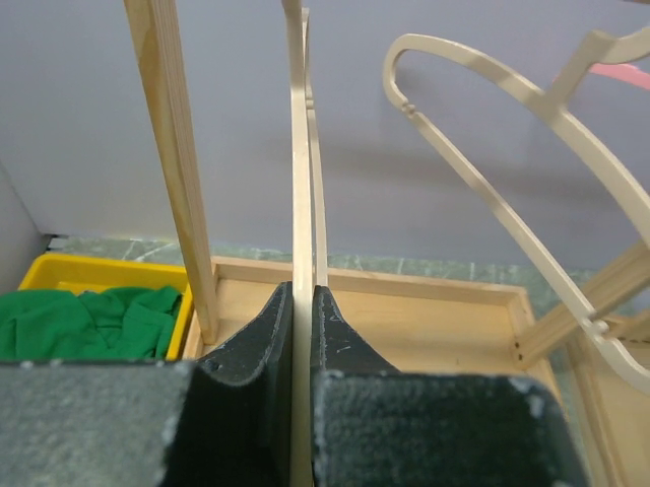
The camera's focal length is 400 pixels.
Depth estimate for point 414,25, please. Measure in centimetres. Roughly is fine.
46
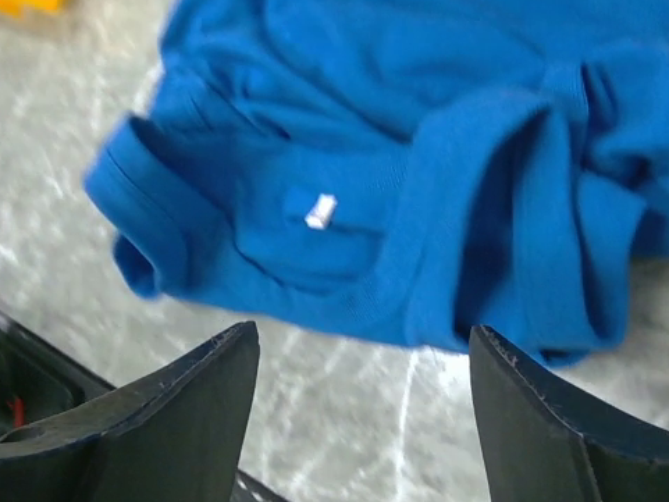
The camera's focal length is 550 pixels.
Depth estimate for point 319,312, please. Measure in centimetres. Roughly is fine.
28
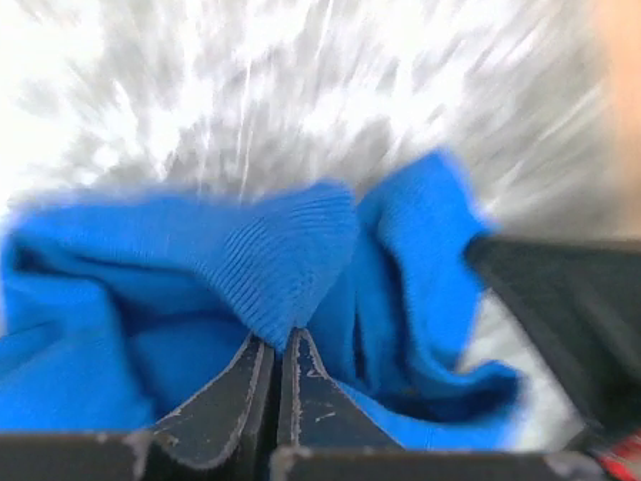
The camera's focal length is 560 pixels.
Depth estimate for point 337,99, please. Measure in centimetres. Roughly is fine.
27
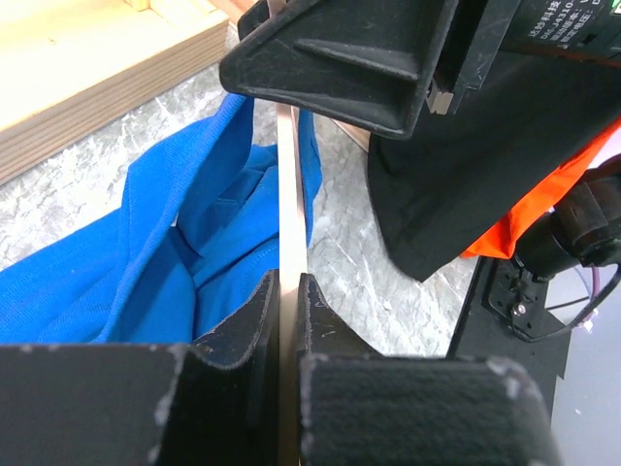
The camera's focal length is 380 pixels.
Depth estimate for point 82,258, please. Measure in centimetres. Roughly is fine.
29
